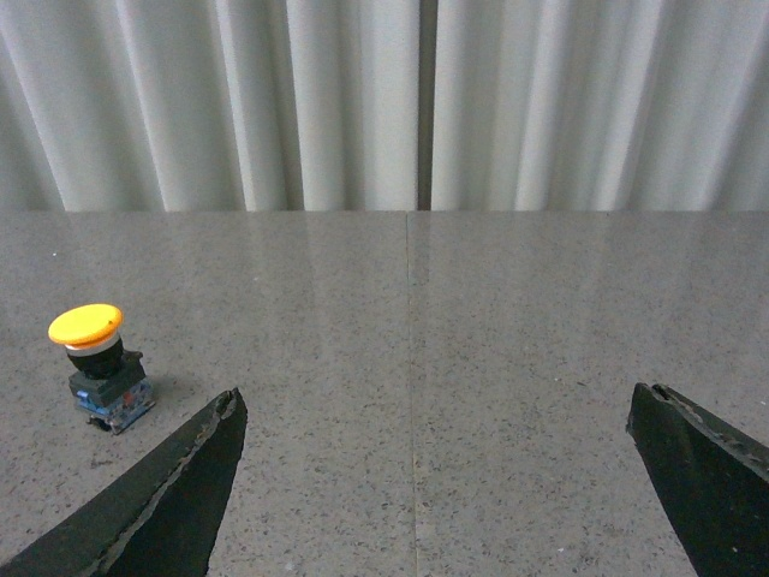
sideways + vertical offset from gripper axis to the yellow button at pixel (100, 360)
left: 0.175 meters, down: 0.103 meters
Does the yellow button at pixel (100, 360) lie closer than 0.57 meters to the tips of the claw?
yes
